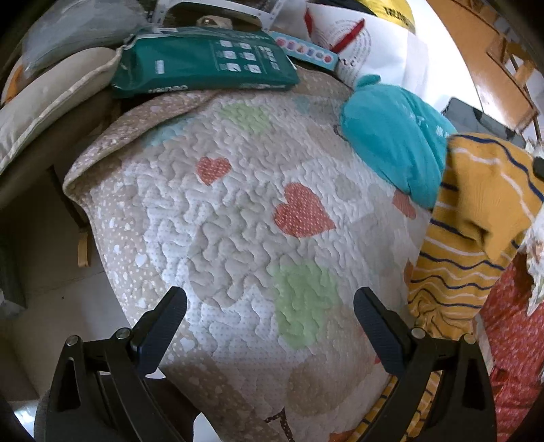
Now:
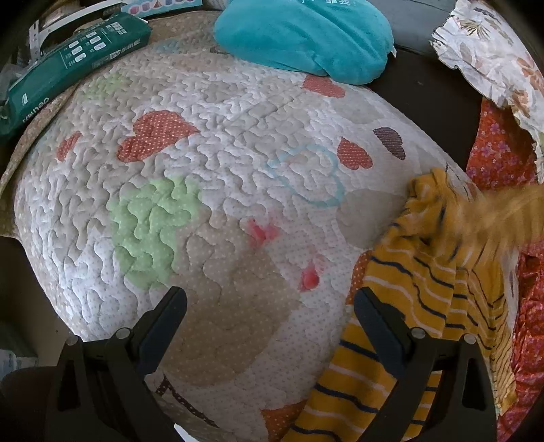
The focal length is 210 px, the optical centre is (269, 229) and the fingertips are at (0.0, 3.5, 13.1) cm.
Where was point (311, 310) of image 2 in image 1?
[375, 376]
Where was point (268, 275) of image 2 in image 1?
[362, 352]
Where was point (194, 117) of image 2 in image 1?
[330, 209]
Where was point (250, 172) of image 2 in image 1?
[361, 277]
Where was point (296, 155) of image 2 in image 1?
[384, 270]
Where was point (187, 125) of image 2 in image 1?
[327, 216]
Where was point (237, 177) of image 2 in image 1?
[355, 279]
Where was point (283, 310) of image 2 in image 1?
[364, 374]
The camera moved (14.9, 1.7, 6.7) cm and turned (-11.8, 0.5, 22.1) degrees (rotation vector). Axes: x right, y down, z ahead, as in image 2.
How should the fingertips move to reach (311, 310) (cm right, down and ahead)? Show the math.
In image 1: (375, 376)
Lens distortion: too large to triangulate
Depth by eye ≈ 15.2 cm
Right of the camera ≈ 3.3 cm
Down from the camera ≈ 6.4 cm
From the fingertips = (right, down, depth) − fingertips = (3.3, 6.4, 15.2) − (0.0, 3.5, 13.1) = (3.3, 2.9, 2.1) cm
Between the fingers? no
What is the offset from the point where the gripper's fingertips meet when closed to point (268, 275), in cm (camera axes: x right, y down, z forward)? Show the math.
In image 1: (362, 352)
Lens distortion: too large to triangulate
Depth by eye ≈ 15.7 cm
Right of the camera ≈ -0.1 cm
Down from the camera ≈ 3.6 cm
From the fingertips = (right, down, depth) − fingertips = (-0.1, 3.6, 15.7) − (0.0, 3.5, 13.1) = (-0.1, 0.1, 2.6) cm
Between the fingers? no
